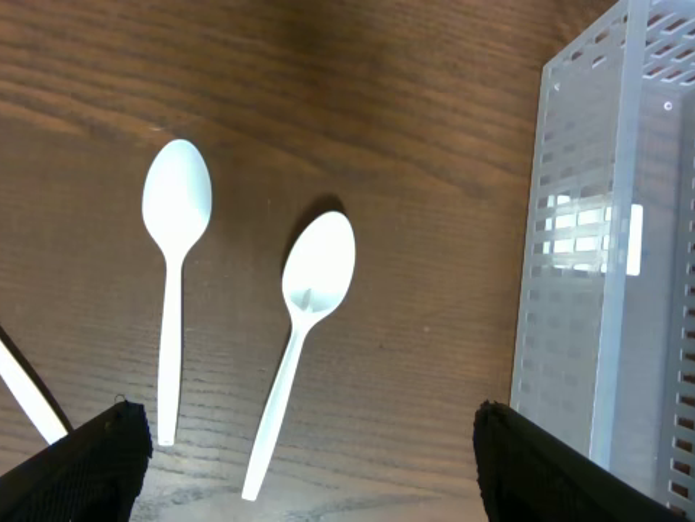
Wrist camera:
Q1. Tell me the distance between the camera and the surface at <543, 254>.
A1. 11.1 inches

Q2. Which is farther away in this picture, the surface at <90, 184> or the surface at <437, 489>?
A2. the surface at <437, 489>

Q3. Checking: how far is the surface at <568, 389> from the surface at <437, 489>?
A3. 4.0 inches

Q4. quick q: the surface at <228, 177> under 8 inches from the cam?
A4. nope

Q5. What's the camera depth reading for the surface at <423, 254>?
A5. 11.4 inches

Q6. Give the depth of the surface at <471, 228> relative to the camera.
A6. 11.7 inches

